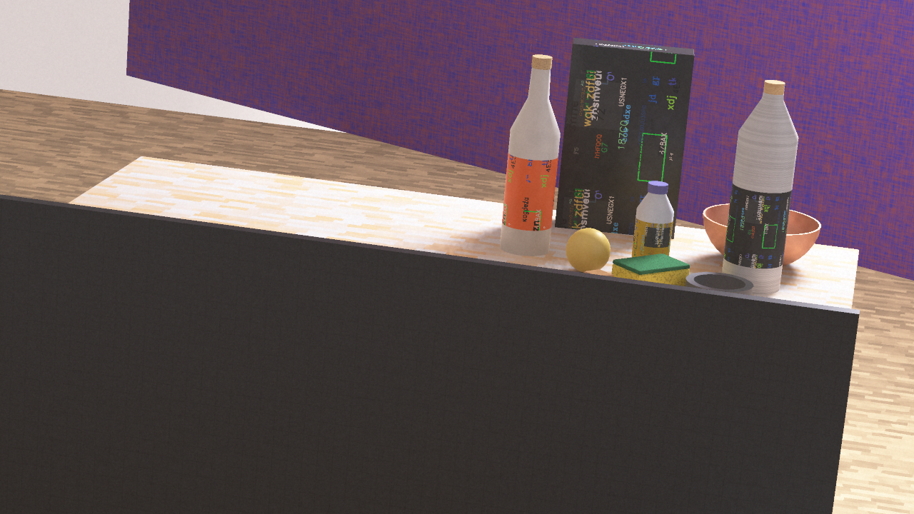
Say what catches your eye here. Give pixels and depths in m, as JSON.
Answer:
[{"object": "box", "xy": [621, 131], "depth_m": 3.629}, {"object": "sponge", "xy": [652, 269], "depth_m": 3.345}]

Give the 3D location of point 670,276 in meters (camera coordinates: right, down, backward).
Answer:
(0.313, 0.029, -3.369)

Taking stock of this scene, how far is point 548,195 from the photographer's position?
137.36 inches

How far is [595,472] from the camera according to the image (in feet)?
10.079

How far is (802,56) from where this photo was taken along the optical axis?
23.352 ft

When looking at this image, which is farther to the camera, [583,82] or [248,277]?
[583,82]

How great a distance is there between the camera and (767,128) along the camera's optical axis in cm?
334.4

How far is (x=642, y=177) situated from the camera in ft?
11.962

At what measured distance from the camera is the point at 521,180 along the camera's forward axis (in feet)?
11.395

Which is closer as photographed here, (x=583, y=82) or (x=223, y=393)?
(x=223, y=393)

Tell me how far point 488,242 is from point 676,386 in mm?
621

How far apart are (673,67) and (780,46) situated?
11.954 ft

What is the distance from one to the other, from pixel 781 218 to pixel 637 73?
1.226ft

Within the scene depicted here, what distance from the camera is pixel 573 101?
362.2cm

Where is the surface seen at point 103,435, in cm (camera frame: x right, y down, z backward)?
(-49.2, 24.9, -320.3)

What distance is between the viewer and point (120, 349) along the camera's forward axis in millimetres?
3164

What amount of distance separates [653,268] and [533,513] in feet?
1.479

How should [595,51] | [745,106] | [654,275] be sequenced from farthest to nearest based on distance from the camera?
[745,106], [595,51], [654,275]
